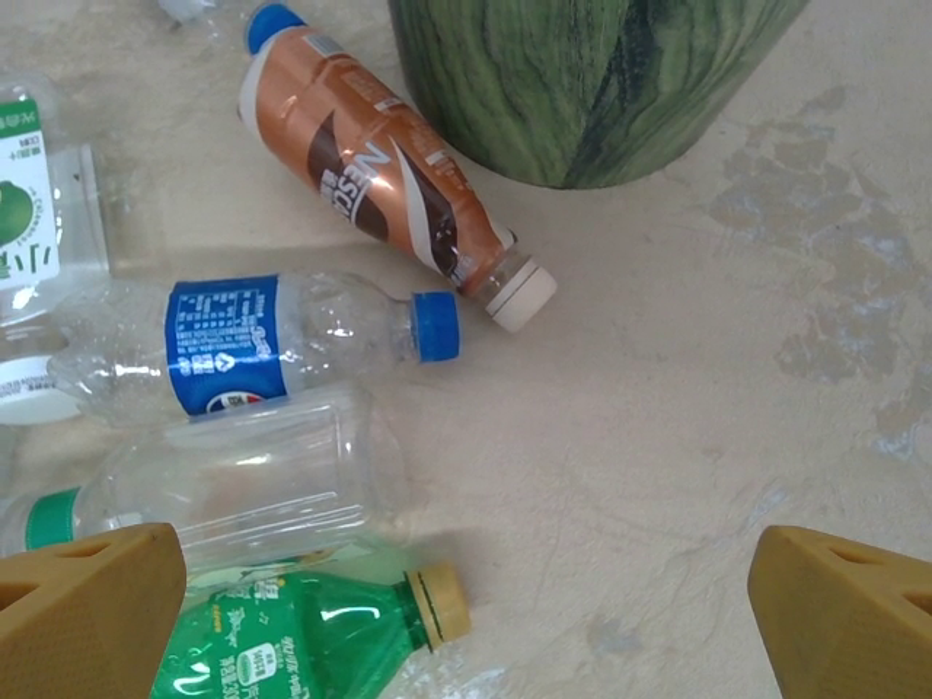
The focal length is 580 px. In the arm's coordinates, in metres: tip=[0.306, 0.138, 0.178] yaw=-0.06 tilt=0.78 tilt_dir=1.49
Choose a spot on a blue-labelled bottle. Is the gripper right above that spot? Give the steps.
Blue-labelled bottle: pixel (233, 344)
Where the gripper would land: (460, 537)
Offset right in the picture ≈ -0.086 m
Offset up in the picture ≈ 0.070 m
Picture right, in the arm's axes = (cos(yaw), sin(yaw)) = (cos(-0.06), sin(-0.06)) = (0.998, -0.060)
Picture up, in the arm's axes = (-sin(yaw), cos(yaw)) = (0.060, 0.998)
Move = offset right × picture right + offset up × picture up = -0.086 × (0.998, -0.060) + 0.070 × (0.060, 0.998) = (-0.082, 0.075) m
New position = tip + move = (0.306, 0.138) + (-0.082, 0.075) = (0.224, 0.213) m
Distance to move = √((-0.082)² + 0.075²) = 0.111 m
Lined up (within 0.02 m)? 0.111 ≥ 0.02, so no
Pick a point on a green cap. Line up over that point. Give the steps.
Green cap: pixel (53, 519)
Where the gripper would land: (460, 537)
Offset right in the picture ≈ -0.150 m
Offset up in the picture ≈ 0.006 m
Picture right, in the arm's axes = (cos(yaw), sin(yaw)) = (cos(-0.06), sin(-0.06)) = (0.998, -0.060)
Picture up, in the arm's axes = (-sin(yaw), cos(yaw)) = (0.060, 0.998)
Move = offset right × picture right + offset up × picture up = -0.150 × (0.998, -0.060) + 0.006 × (0.060, 0.998) = (-0.149, 0.015) m
New position = tip + move = (0.306, 0.138) + (-0.149, 0.015) = (0.157, 0.153) m
Distance to move = √((-0.149)² + 0.015²) = 0.150 m
Lined up to begin with (within 0.02 m)? 0.150 ≥ 0.02, so no
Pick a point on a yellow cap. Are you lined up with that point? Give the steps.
Yellow cap: pixel (440, 603)
Where the gripper would land: (460, 537)
Offset right in the picture ≈ -0.008 m
Offset up in the picture ≈ -0.023 m
Picture right, in the arm's axes = (cos(yaw), sin(yaw)) = (cos(-0.06), sin(-0.06)) = (0.998, -0.060)
Picture up, in the arm's axes = (-sin(yaw), cos(yaw)) = (0.060, 0.998)
Move = offset right × picture right + offset up × picture up = -0.008 × (0.998, -0.060) + (-0.023) × (0.060, 0.998) = (-0.009, -0.022) m
New position = tip + move = (0.306, 0.138) + (-0.009, -0.022) = (0.297, 0.116) m
Distance to move = √((-0.009)² + (-0.022)²) = 0.024 m
Lined up (within 0.02 m)? 0.024 ≥ 0.02, so no
